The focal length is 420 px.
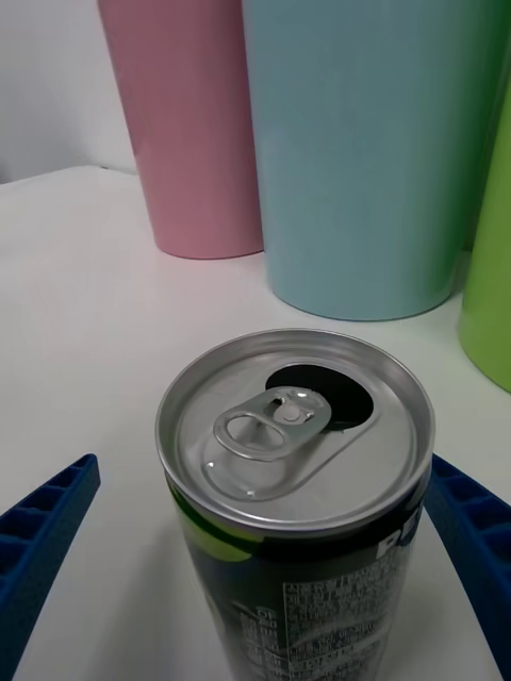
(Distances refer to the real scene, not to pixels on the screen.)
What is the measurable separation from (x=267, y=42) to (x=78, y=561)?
26.3cm

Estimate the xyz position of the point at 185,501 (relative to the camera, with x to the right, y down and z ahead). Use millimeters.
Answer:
(-11, 27, 71)

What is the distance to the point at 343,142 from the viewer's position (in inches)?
8.67

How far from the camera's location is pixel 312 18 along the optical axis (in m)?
0.19

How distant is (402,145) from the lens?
216 millimetres

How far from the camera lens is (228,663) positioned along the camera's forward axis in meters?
0.13

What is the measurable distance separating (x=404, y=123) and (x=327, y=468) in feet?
0.66

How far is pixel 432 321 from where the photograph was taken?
279 mm

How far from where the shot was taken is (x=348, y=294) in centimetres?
27.3

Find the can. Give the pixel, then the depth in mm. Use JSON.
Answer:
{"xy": [297, 499], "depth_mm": 68}

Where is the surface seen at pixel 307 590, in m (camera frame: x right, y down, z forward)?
(0.010, 0.043, 0.072)

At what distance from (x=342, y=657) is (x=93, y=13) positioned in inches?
29.97

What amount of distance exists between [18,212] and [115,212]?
154 millimetres

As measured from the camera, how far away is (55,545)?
0.355 ft

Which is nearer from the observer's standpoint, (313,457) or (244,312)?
(313,457)

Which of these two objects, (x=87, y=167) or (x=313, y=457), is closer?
(x=313, y=457)

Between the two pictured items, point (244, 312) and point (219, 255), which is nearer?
point (244, 312)

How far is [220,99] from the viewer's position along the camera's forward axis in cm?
30.5
